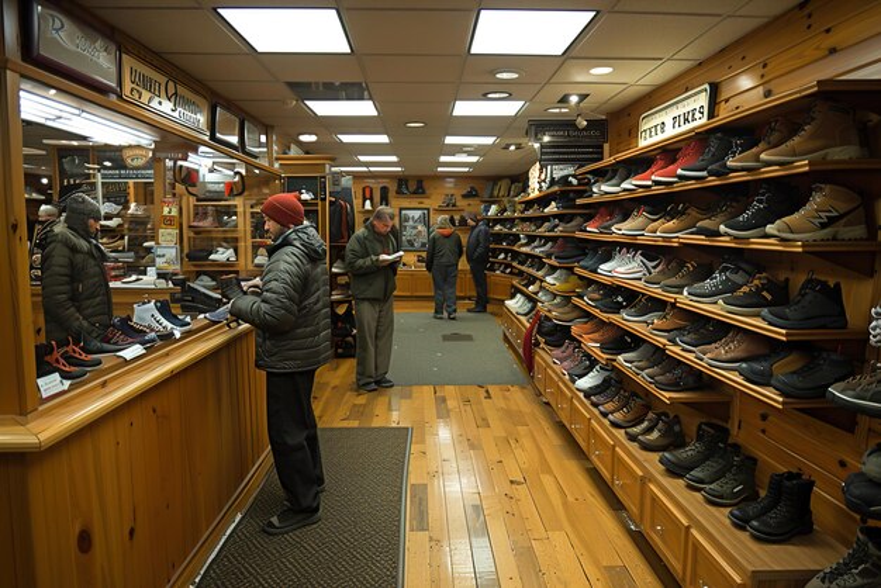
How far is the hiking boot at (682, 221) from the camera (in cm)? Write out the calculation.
Opposite edges: (660, 236), (702, 208)
Real size: about 25.1 cm
Apparent size = sqrt((702 - 660)^2 + (236 - 208)^2) = 50 px
Focal length: about 580 px
Distance from the camera = focal length * real size / apparent size = 580 * 25.1 / 50 = 291.2 cm
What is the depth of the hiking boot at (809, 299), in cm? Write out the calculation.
Opposite edges: (760, 314), (845, 312)
Real size: about 30.4 cm
Apparent size = sqrt((845 - 760)^2 + (314 - 312)^2) = 85 px
Distance from the camera = focal length * real size / apparent size = 580 * 30.4 / 85 = 207.4 cm
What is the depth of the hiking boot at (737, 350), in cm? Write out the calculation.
Opposite edges: (707, 364), (763, 336)
Real size: about 25.5 cm
Apparent size = sqrt((763 - 707)^2 + (364 - 336)^2) = 63 px
Distance from the camera = focal length * real size / apparent size = 580 * 25.5 / 63 = 234.8 cm
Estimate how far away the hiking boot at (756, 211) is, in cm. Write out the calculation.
Opposite edges: (734, 237), (791, 184)
Real size: about 30.6 cm
Apparent size = sqrt((791 - 734)^2 + (237 - 184)^2) = 78 px
Distance from the camera = focal length * real size / apparent size = 580 * 30.6 / 78 = 227.5 cm
